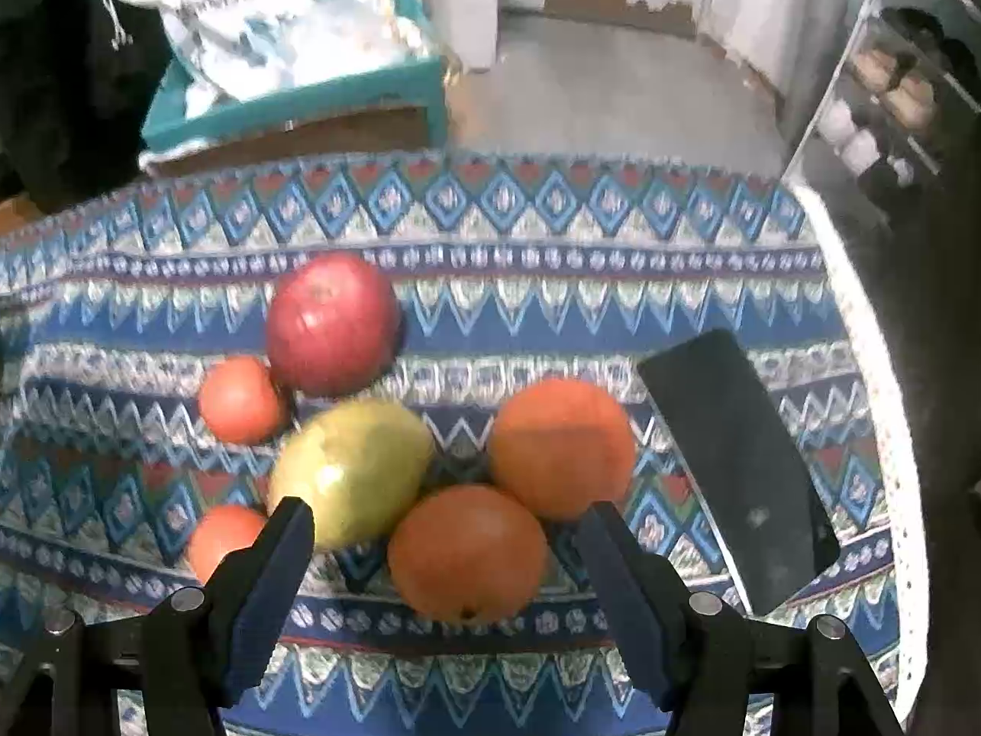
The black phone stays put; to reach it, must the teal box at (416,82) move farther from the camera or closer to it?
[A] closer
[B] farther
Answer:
[A]
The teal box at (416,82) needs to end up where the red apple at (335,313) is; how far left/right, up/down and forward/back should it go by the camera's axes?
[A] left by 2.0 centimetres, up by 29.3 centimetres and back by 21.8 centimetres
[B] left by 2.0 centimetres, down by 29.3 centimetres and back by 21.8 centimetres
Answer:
[B]
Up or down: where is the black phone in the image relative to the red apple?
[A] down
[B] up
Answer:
[A]
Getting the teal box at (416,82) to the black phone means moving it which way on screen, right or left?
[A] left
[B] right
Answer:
[B]
